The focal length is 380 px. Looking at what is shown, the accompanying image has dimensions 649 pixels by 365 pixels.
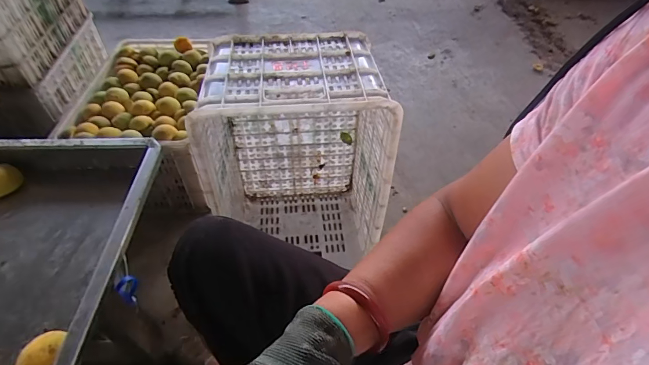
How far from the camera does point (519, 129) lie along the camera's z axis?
0.289 m

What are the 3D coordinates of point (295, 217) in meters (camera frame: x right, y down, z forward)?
(-0.080, 0.098, 1.056)

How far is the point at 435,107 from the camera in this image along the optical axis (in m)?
1.442

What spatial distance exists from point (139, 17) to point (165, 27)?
0.133 meters

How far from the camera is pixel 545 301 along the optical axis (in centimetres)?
22.5

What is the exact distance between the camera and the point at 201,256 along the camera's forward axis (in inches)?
17.74

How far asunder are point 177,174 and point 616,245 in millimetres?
950

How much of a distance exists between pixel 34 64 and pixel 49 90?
7.4 centimetres

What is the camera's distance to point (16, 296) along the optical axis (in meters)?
0.507

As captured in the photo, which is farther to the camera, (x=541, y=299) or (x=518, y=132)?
(x=518, y=132)

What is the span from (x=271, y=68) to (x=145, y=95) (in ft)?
1.740

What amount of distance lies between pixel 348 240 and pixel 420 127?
1.839 ft

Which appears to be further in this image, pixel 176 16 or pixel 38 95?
pixel 176 16

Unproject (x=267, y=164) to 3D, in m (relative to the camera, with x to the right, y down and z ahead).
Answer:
(-0.155, -0.048, 1.024)

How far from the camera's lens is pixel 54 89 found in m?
1.082

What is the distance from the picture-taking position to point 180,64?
1.124 metres

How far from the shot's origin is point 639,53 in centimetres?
19.6

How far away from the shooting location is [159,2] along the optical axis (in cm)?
199.4

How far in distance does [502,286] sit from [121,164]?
2.073ft

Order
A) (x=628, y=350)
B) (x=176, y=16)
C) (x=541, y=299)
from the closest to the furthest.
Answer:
(x=628, y=350), (x=541, y=299), (x=176, y=16)

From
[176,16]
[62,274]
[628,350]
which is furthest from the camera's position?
[176,16]

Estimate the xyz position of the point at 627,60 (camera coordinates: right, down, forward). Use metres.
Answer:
(0.160, -0.065, 0.200)

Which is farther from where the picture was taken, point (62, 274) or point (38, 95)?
point (38, 95)
